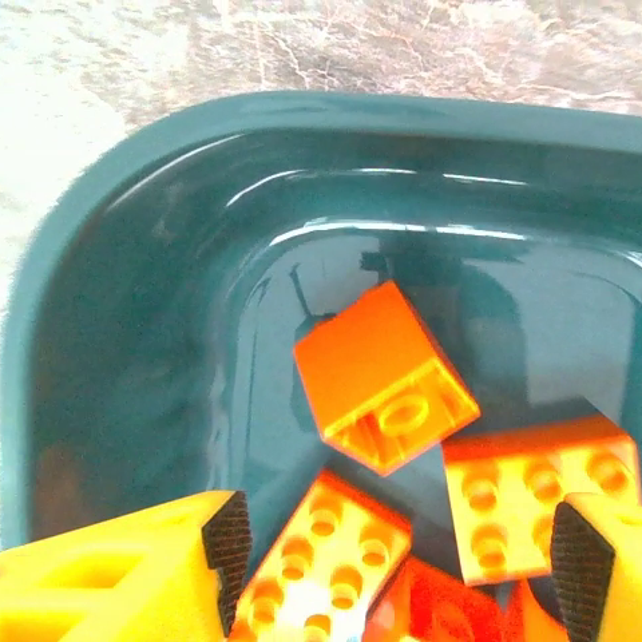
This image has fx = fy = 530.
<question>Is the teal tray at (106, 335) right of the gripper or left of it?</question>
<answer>Left.</answer>
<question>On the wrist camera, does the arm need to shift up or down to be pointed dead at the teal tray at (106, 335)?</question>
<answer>Up.</answer>
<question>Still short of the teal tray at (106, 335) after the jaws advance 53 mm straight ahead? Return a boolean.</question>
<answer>False</answer>
